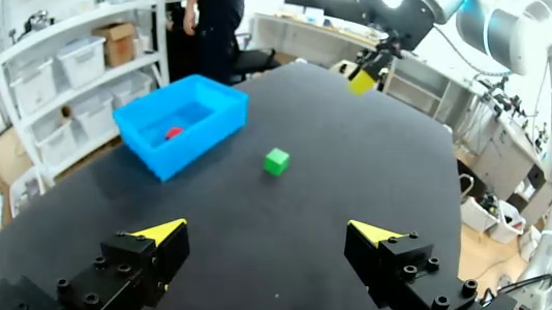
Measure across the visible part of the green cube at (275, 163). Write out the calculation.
Actual span ≈ 4.2 cm
Edge pixels: (270, 173), (282, 151)
Span in pixels = √((282 − 270)² + (173 − 151)²) = 25 px
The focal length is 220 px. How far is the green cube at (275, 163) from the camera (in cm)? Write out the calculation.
Depth = focal length × actual span / span in pixels = 220 × 4.2 / 25 = 37.0 cm
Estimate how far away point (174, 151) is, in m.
0.319
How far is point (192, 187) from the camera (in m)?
0.327
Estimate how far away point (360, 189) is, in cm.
36.3
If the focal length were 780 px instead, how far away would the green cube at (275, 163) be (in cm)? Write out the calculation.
Depth = focal length × actual span / span in pixels = 780 × 4.2 / 25 = 131.0 cm
